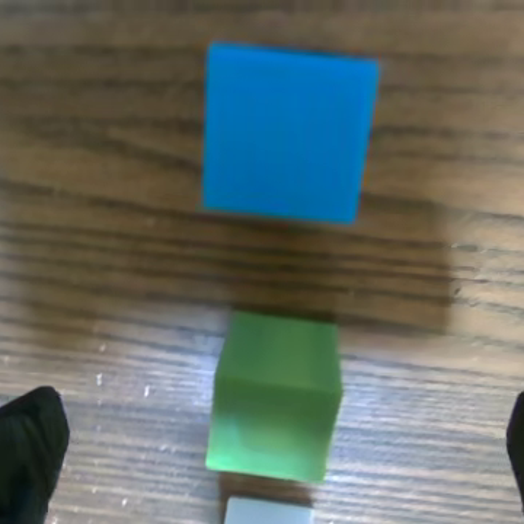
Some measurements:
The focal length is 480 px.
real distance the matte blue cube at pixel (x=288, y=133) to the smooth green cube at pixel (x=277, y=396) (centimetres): 5.1
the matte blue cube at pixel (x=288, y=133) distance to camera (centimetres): 7.7
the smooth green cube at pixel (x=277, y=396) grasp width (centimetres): 2.6
